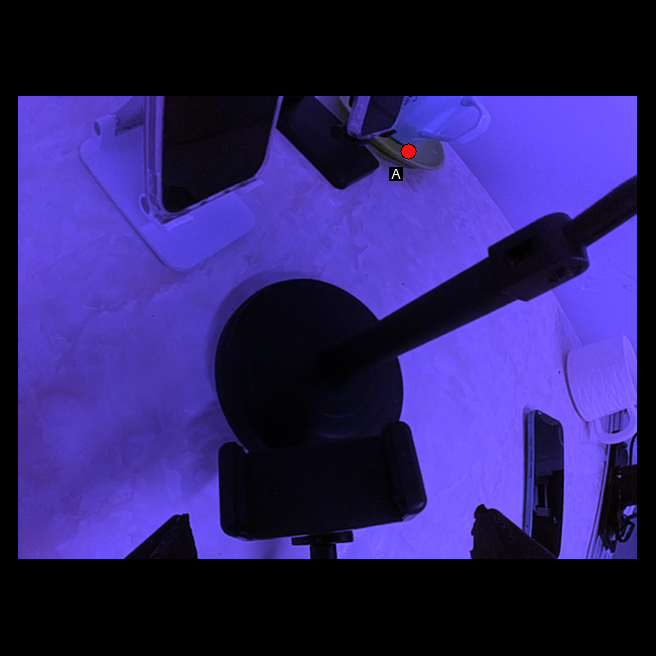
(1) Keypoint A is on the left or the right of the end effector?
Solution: right
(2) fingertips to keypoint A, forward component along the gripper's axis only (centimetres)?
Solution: ~34.0 centimeters
